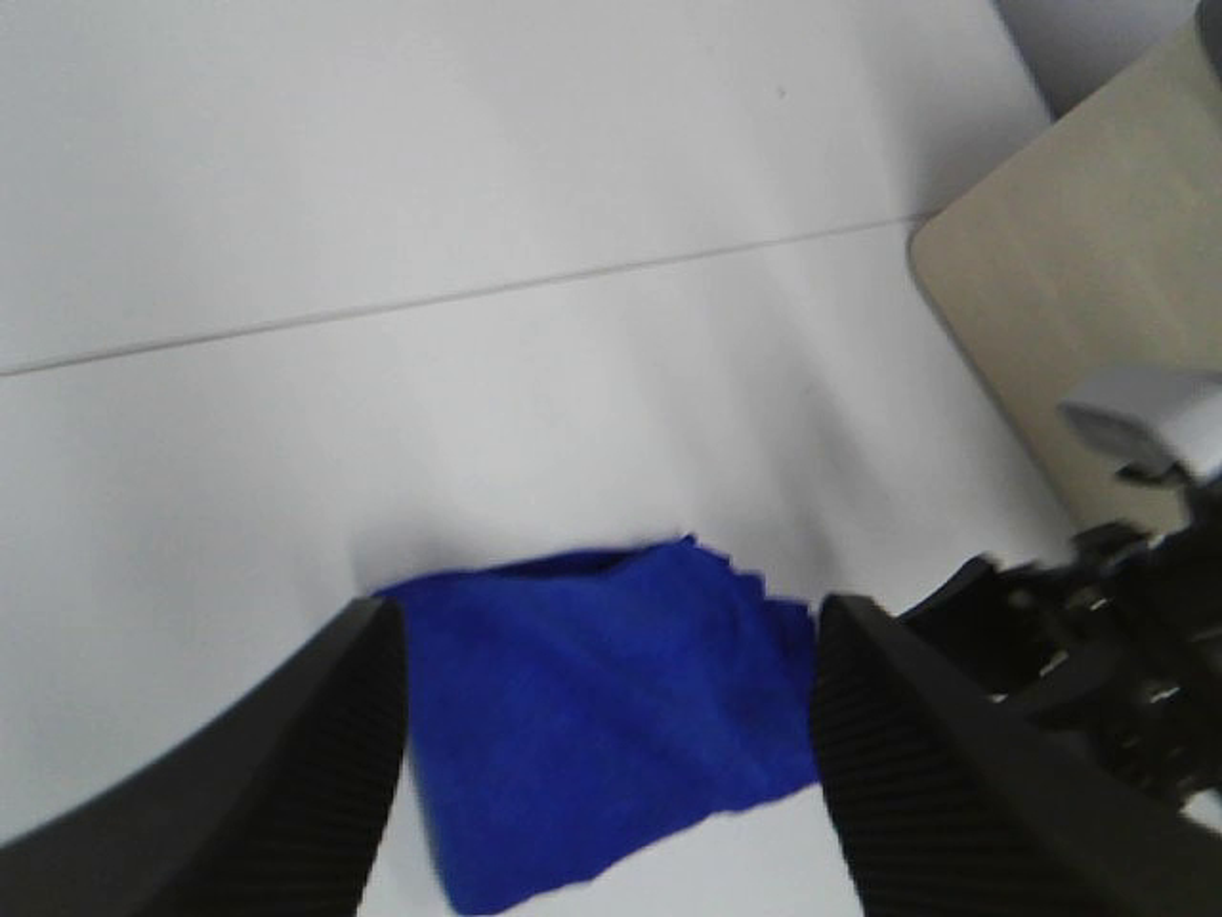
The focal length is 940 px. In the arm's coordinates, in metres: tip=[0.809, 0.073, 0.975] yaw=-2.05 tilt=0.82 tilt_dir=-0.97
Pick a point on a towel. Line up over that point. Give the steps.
Towel: pixel (613, 719)
Where the gripper would land: (268, 715)
Error right in the picture ≈ 0.114 m
Error up in the picture ≈ 0.000 m
Picture right, in the arm's axes = (cos(yaw), sin(yaw)) = (cos(-2.05), sin(-2.05)) = (-0.461, -0.887)
Picture up, in the arm's axes = (-sin(yaw), cos(yaw)) = (0.887, -0.461)
Move = error right * picture right + error up * picture up = 0.114 * (-0.461, -0.887) + 0.000 * (0.887, -0.461) = (-0.053, -0.101) m
Goal = tip + move = (0.809, 0.073) + (-0.053, -0.101) = (0.756, -0.028) m
Distance to move = sqrt((-0.053)^2 + (-0.101)^2) = 0.114 m
Lined up to begin with (within 0.02 m)? 0.114 >= 0.02, so no
